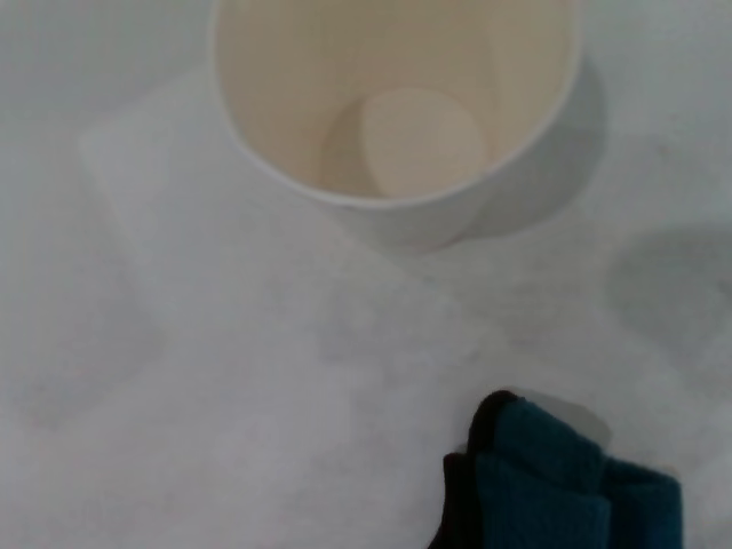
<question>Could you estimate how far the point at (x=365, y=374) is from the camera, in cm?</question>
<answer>Depth: 20.9cm.</answer>
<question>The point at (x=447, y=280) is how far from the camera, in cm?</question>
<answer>Around 21.2cm.</answer>
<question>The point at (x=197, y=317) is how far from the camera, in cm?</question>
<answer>21.8cm.</answer>
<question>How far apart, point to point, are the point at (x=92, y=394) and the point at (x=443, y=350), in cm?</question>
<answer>Around 10.9cm, point to point.</answer>
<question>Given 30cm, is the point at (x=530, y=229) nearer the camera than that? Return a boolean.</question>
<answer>true</answer>
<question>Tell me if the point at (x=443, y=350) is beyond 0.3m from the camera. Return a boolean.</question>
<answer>false</answer>
